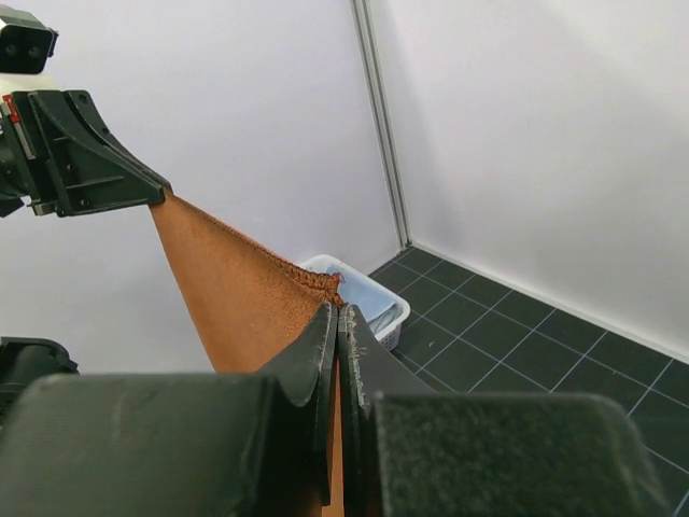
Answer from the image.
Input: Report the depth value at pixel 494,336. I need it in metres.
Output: roughly 0.86 meters
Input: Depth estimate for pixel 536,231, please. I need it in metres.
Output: roughly 0.86 meters
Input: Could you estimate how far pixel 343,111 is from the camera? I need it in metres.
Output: roughly 0.99 meters
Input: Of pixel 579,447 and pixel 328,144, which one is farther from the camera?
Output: pixel 328,144
